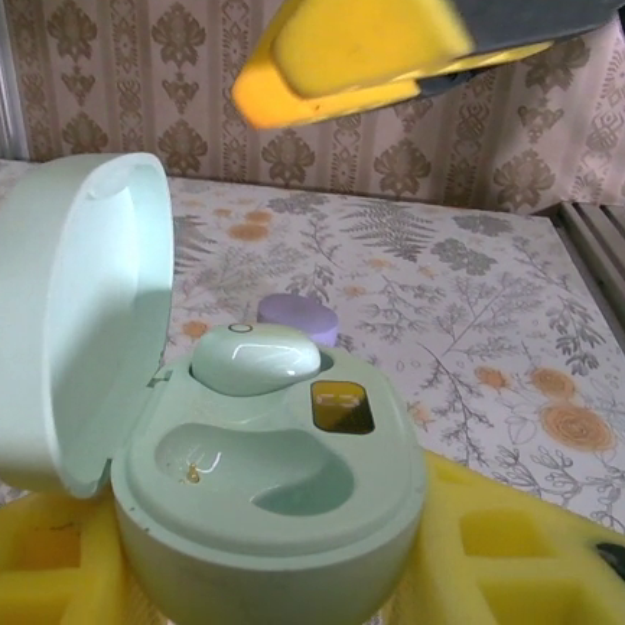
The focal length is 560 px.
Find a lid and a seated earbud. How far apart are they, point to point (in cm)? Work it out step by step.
Lid: at (71, 303), depth ≈ 7.2 cm
Seated earbud: at (240, 358), depth ≈ 8.7 cm
Difference across the image ≈ 2.3 cm
Depth difference = 8.7 - 7.2 = 1.5 cm
Straight-line distance = sqrt(difference across the image^2 + depth difference^2) = sqrt(2.3^2 + 1.5^2) = 2.7 cm
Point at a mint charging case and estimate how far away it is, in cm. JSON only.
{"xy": [80, 400], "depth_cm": 7.0}
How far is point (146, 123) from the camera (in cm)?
73.6
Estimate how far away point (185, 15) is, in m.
0.66
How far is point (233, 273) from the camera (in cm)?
48.1
